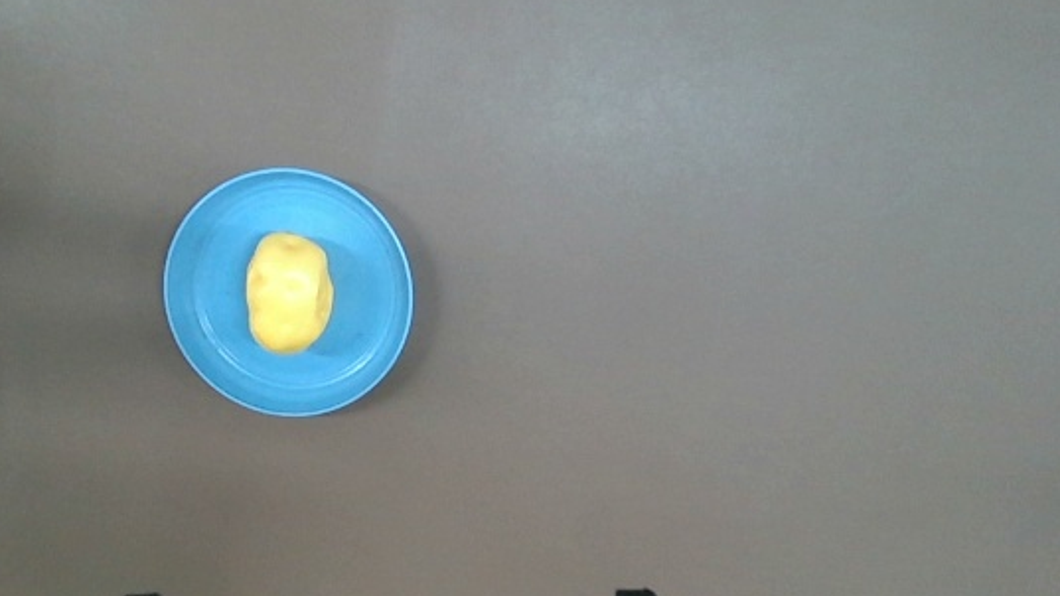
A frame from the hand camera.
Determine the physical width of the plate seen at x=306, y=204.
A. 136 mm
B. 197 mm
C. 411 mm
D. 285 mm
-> B
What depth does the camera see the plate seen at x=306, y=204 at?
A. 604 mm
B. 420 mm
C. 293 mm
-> A
